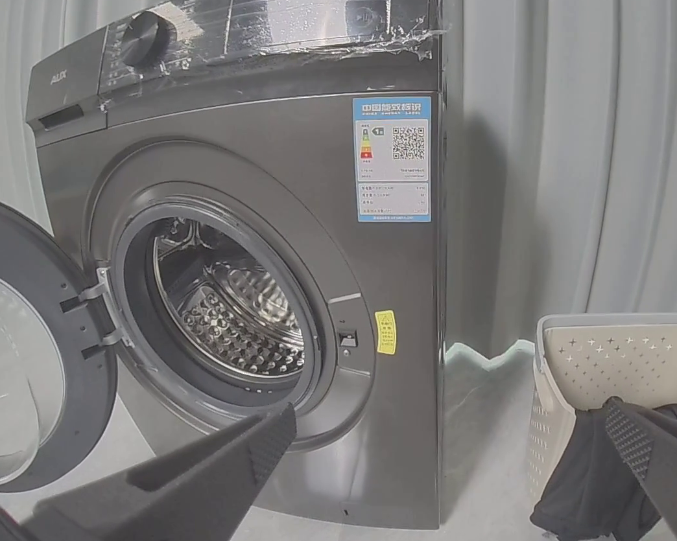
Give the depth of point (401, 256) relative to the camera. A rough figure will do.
32cm.
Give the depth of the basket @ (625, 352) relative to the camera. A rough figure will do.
50cm.
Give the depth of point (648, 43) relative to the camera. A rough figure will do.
47cm.
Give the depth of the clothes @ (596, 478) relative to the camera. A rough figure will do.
32cm.
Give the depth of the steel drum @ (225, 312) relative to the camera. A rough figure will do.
75cm.
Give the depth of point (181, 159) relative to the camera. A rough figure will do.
36cm.
